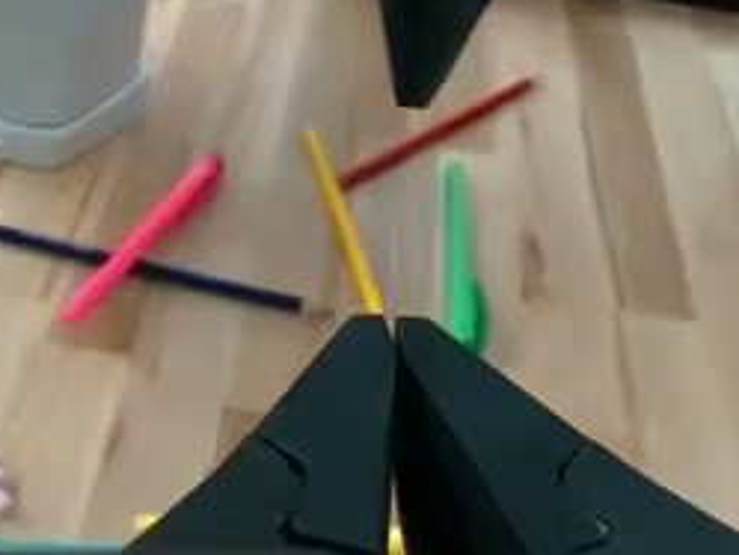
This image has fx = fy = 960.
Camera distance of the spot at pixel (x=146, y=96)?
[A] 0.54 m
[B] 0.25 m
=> [A]
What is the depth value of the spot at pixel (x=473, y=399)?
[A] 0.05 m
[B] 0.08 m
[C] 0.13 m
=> [B]
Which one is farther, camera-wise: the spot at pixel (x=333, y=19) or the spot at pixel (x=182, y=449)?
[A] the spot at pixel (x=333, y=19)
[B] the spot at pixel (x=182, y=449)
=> [A]
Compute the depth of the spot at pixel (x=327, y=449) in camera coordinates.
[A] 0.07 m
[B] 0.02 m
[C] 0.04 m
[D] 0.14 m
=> [A]
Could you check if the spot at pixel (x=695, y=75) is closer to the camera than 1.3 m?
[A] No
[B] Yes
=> [B]
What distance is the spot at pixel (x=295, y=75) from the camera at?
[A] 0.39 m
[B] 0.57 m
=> [B]
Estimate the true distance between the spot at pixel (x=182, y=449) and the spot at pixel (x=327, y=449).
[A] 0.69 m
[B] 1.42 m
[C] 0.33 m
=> [C]
